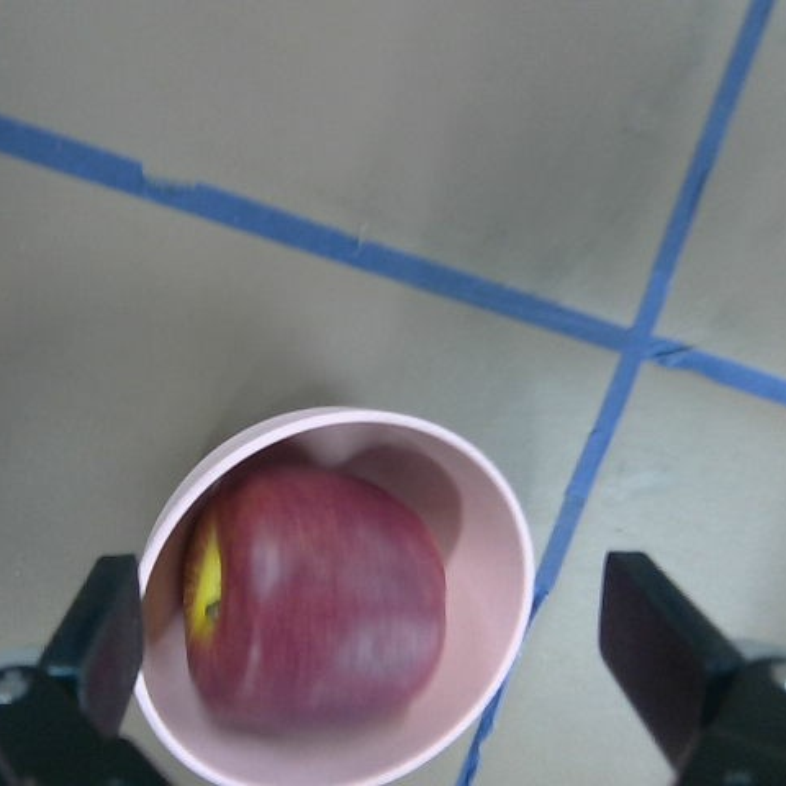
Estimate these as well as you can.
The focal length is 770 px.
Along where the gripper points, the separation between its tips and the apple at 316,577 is 52 mm.
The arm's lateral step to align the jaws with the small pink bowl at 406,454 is 16 mm right.
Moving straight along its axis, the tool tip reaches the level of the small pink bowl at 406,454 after 86 mm.
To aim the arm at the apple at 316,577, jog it 12 mm left and 25 mm down.
